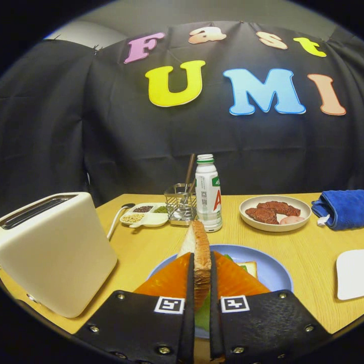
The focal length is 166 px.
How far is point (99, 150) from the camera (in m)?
0.796
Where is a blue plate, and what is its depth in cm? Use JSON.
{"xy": [272, 268], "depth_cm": 21.4}
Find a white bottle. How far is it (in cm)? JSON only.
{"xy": [209, 194], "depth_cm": 37.3}
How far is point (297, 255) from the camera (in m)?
0.253
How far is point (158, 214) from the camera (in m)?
0.476
